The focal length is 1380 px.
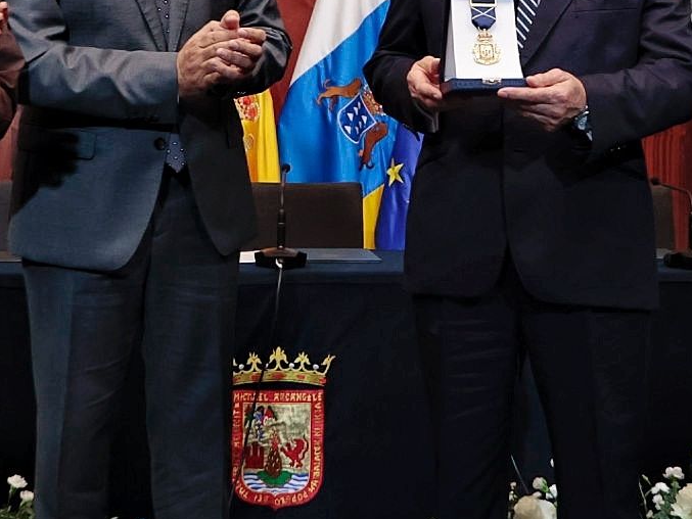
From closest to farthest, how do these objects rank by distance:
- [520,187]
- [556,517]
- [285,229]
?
1. [520,187]
2. [556,517]
3. [285,229]

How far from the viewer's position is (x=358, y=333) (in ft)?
11.2

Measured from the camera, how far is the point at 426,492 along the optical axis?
3443 mm

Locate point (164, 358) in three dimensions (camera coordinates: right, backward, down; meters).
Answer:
(-0.36, -2.78, 0.19)

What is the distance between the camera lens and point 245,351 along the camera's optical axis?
132 inches

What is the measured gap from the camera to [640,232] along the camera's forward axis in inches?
102

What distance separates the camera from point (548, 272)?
2.54 m

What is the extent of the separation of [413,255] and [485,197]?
0.18 meters

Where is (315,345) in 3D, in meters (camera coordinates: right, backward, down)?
(-0.07, -3.39, 0.21)

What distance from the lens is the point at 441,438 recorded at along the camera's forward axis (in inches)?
105

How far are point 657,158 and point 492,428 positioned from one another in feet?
12.8

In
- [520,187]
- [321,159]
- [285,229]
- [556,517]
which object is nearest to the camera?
[520,187]

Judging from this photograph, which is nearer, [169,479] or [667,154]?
[169,479]

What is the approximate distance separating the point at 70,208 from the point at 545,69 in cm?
95

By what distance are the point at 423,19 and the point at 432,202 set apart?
0.38 meters

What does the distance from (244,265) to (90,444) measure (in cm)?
89

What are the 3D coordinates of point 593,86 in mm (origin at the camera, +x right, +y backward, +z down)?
(450, -2487, -315)

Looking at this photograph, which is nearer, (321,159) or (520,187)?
(520,187)

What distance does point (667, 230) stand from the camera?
15.0 ft

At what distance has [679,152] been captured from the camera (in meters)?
6.28

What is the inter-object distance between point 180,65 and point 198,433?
74 cm

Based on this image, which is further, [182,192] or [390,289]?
[390,289]

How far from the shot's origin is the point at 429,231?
2624 mm
